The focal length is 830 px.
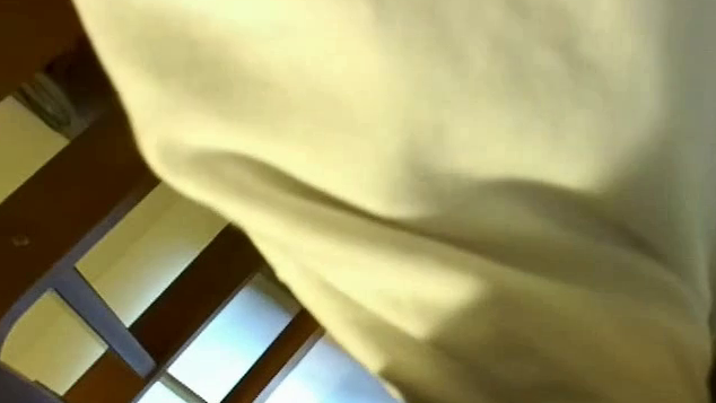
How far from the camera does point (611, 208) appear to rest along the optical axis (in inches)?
4.80

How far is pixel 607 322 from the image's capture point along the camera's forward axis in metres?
0.116

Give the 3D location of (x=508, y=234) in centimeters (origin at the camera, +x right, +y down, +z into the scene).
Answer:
(2.3, 0.5, 12.3)

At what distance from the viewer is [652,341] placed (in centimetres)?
11.7

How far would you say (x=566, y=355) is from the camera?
0.381 ft

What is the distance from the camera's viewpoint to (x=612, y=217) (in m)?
0.122

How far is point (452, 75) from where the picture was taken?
0.121 metres

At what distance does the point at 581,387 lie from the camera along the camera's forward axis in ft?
0.379

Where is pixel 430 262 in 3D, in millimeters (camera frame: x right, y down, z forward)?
(11, 9, 122)

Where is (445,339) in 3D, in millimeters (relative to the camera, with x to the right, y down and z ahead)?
(13, 21, 122)

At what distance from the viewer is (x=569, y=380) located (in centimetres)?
11.6

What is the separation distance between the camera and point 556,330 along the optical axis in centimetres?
11.7
